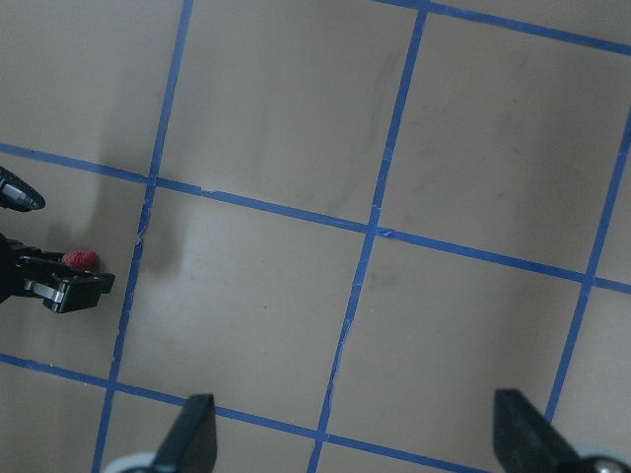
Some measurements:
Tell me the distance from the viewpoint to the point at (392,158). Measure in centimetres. 48.7 centimetres
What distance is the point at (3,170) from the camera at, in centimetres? 37.0 centimetres
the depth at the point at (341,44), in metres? 0.482 metres
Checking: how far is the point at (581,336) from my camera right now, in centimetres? 49.2 centimetres
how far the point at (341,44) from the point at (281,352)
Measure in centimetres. 33.7 centimetres
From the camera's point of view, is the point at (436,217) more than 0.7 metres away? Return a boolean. false
